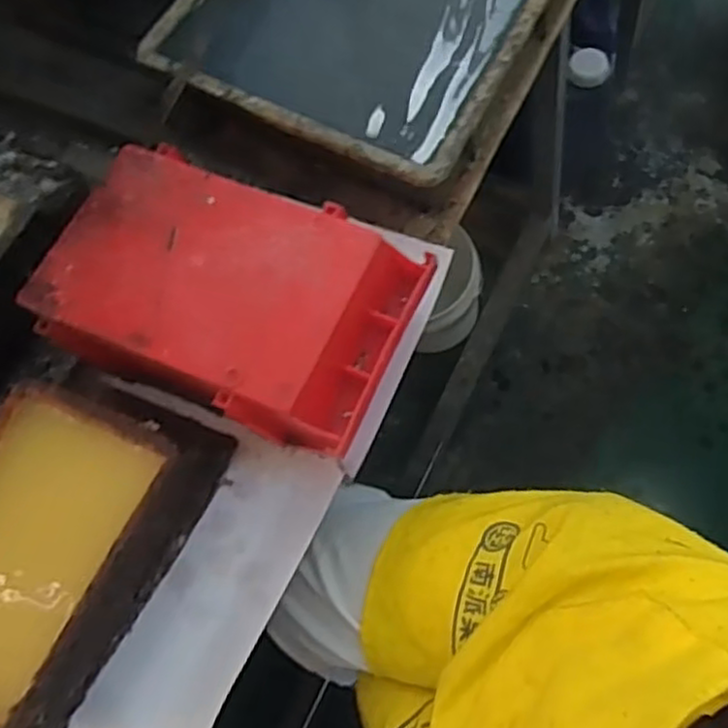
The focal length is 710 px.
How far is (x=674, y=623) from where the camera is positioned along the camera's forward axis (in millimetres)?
425

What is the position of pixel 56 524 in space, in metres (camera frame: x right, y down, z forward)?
(-0.212, 0.115, 0.605)

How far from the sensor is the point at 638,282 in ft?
4.50

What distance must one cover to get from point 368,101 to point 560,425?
0.74m

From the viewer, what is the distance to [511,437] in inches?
52.90

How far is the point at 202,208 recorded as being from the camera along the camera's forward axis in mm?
530

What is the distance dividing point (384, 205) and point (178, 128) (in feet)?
0.75

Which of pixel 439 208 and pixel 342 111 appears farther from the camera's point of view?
pixel 342 111

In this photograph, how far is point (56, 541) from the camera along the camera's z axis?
60.6 centimetres

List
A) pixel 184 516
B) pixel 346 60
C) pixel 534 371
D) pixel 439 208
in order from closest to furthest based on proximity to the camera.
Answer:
pixel 184 516 → pixel 439 208 → pixel 346 60 → pixel 534 371

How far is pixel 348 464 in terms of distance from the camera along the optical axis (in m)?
0.55

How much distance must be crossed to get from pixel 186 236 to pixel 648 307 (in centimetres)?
108.5

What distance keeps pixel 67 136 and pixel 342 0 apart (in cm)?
32.1

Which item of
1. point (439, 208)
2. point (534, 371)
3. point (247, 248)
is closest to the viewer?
point (247, 248)

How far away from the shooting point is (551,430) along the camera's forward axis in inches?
52.66

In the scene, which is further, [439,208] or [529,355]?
[529,355]

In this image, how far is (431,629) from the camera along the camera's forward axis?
1.744 feet

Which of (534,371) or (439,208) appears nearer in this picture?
(439,208)

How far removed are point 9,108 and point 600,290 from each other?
1.05 m

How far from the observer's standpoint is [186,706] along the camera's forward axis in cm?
53.6

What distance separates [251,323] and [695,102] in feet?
4.60

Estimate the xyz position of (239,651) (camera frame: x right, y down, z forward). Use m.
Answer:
(-0.072, 0.190, 0.523)

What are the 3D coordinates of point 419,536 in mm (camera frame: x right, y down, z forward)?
(51, 128, 553)
